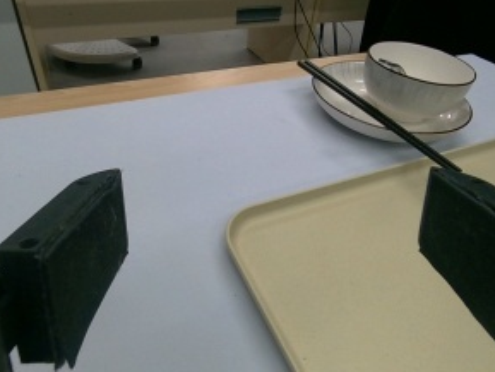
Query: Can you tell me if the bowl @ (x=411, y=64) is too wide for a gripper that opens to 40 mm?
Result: yes
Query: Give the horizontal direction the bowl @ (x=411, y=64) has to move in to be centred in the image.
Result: left
